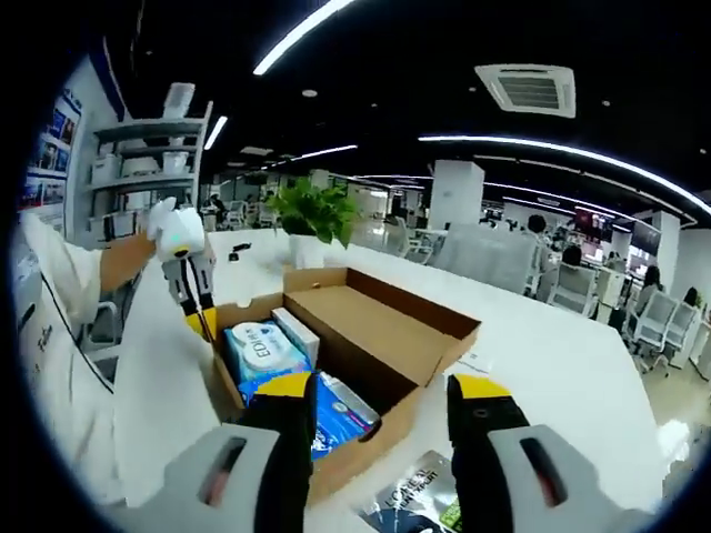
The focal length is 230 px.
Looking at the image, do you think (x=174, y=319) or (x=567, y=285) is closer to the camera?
(x=174, y=319)

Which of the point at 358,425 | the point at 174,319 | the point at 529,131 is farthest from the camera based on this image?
the point at 529,131

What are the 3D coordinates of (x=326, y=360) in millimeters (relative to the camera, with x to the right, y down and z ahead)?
(-67, 131, 317)

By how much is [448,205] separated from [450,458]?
467.7cm

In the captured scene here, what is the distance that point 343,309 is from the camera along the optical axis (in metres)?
0.38

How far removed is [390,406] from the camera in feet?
0.78

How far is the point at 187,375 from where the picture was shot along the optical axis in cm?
24.9

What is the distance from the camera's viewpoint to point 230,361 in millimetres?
280

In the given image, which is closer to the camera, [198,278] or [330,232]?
[198,278]

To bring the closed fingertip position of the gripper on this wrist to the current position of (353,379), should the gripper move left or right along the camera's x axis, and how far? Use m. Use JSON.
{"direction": "left", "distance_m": 0.036}

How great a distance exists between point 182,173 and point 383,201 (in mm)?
3826

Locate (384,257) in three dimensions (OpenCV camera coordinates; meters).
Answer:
(0.063, -0.066, 1.193)

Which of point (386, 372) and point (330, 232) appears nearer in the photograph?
point (386, 372)

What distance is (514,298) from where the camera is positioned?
0.79m

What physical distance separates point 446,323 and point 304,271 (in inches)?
10.54

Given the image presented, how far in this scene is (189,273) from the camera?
62.6cm

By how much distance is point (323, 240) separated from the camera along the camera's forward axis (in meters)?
0.76

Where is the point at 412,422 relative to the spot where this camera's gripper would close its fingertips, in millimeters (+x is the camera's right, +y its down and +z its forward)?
(34, 119, 96)

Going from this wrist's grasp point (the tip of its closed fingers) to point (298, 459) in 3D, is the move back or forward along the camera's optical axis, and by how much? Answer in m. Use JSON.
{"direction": "back", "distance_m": 0.067}

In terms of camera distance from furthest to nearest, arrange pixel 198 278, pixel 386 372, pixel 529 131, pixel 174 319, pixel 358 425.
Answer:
pixel 529 131, pixel 174 319, pixel 198 278, pixel 386 372, pixel 358 425

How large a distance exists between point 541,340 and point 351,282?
1.672 feet

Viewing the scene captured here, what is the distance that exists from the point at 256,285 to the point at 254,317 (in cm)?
31.4

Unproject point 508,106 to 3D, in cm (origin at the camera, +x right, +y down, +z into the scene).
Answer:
(143.8, -174.3, 171.7)

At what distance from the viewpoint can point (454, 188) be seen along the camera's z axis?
4.28 m

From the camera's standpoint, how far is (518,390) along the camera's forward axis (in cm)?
30.9

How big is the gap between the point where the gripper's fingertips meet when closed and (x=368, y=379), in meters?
0.15

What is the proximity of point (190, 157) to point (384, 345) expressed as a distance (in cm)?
258.5
